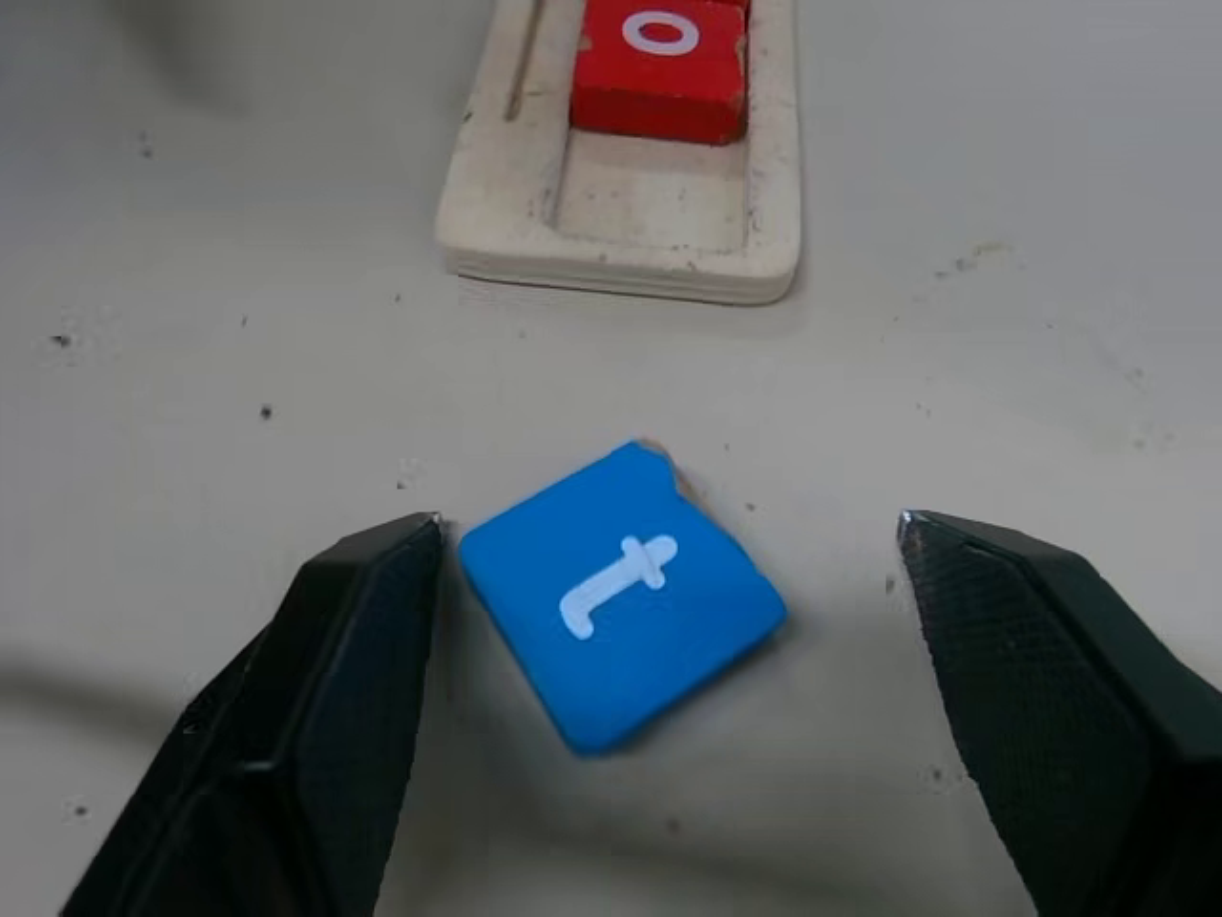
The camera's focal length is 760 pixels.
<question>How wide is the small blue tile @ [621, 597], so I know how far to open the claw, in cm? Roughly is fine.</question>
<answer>I'd estimate 3 cm.</answer>
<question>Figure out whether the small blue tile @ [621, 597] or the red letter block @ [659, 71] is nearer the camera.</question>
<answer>That's the small blue tile.</answer>
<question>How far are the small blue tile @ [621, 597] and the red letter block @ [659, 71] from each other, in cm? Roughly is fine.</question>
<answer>~10 cm</answer>
